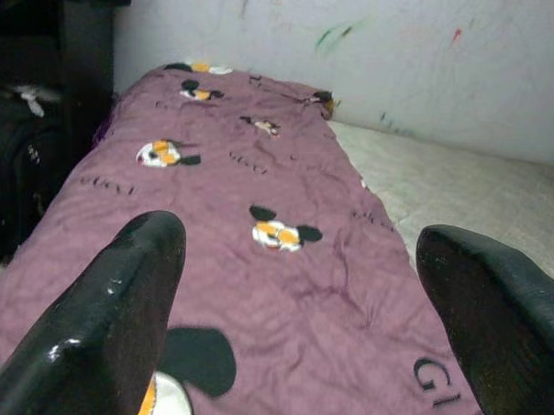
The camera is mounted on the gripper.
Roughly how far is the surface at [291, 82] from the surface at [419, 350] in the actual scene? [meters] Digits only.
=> 1.065
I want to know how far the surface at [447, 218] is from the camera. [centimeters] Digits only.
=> 92.1
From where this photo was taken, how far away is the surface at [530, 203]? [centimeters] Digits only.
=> 116.7
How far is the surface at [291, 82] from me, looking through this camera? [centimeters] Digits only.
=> 133.2
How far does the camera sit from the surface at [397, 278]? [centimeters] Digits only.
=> 61.0
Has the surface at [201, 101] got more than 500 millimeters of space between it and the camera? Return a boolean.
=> true
